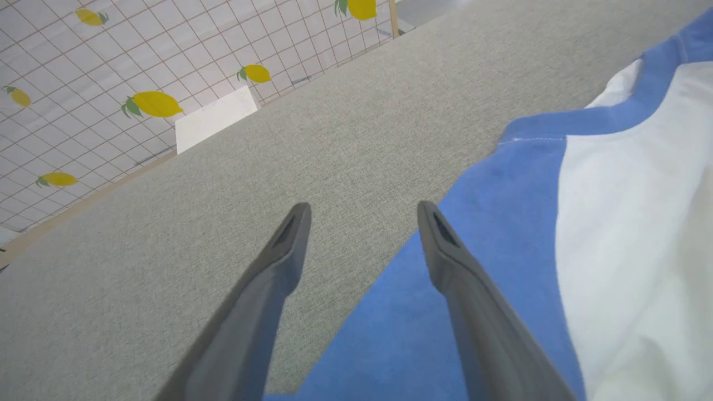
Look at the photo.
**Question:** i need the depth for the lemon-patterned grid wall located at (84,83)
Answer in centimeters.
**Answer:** 57.0

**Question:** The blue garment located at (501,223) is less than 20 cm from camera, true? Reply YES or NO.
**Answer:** YES

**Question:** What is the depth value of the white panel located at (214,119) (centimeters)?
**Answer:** 69.0

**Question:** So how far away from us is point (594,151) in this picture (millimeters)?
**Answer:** 162

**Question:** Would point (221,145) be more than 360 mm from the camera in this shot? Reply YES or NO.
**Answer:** NO

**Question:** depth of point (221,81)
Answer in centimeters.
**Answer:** 70.1

